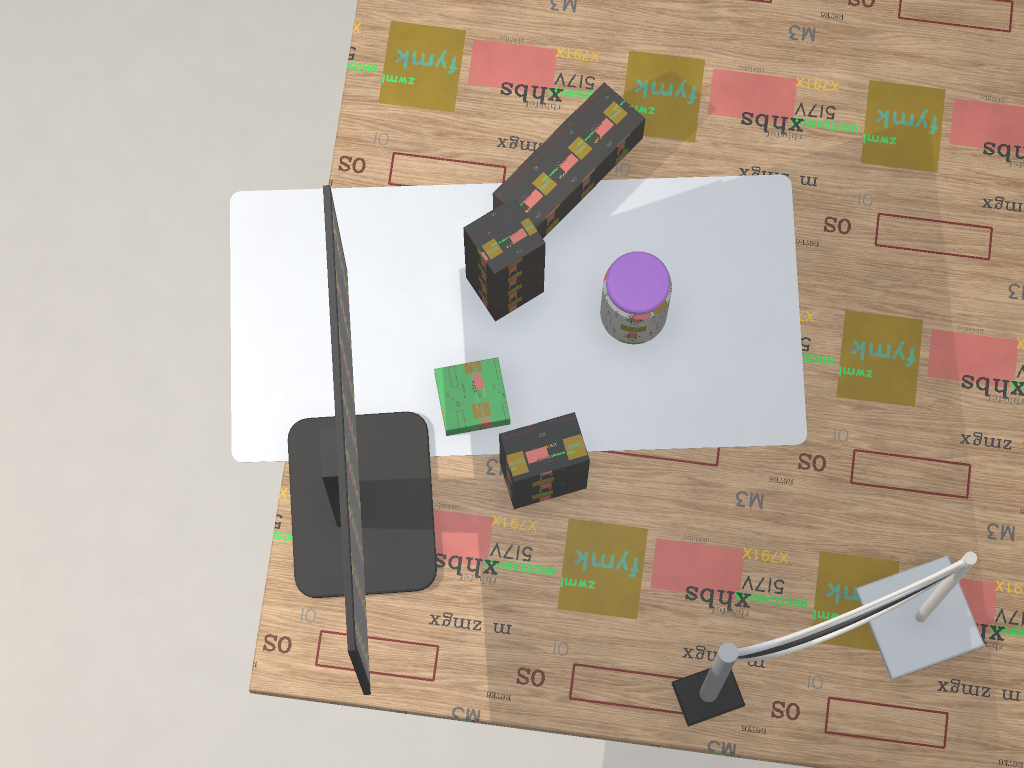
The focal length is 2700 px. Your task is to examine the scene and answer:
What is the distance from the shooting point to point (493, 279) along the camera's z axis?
3138mm

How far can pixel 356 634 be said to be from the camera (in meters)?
2.779

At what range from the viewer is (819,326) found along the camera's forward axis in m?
3.303

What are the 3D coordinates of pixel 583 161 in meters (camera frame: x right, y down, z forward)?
(0.087, -0.270, 3.281)

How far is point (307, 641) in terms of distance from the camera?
320.4 centimetres

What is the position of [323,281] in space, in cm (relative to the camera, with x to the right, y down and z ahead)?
(-23.1, -12.6, 331.7)

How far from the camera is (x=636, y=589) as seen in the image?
126.78 inches

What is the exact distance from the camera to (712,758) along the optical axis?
382.8 centimetres

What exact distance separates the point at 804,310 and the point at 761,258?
84mm

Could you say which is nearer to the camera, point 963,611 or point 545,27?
point 963,611

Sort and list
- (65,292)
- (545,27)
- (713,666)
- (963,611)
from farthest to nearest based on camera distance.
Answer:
(65,292), (545,27), (963,611), (713,666)

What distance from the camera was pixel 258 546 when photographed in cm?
390.6

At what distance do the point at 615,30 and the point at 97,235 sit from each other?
39.36 inches

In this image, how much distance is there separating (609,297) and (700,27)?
1.409ft

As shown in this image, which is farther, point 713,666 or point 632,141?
point 632,141

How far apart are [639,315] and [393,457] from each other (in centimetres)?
34.5

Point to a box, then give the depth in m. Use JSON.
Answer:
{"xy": [573, 159], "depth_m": 3.282}

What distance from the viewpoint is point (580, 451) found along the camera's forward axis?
310.9 cm
